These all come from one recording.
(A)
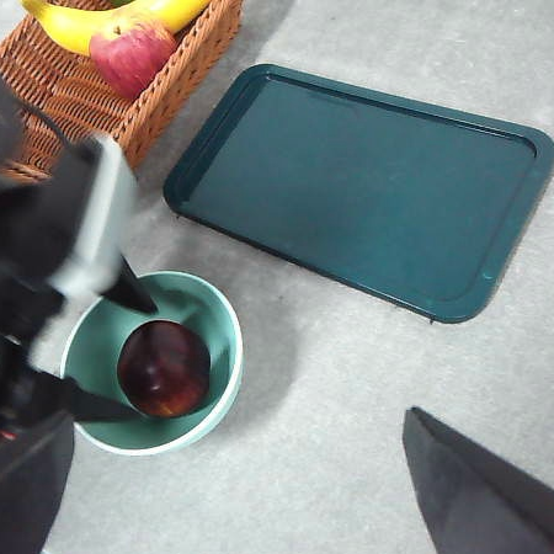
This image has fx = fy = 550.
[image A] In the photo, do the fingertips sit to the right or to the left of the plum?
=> Right
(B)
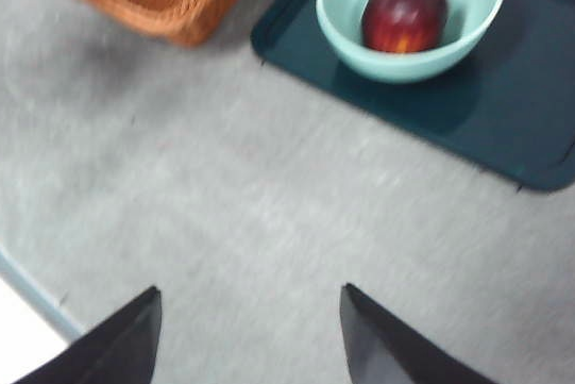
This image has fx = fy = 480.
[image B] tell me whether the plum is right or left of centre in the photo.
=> Right
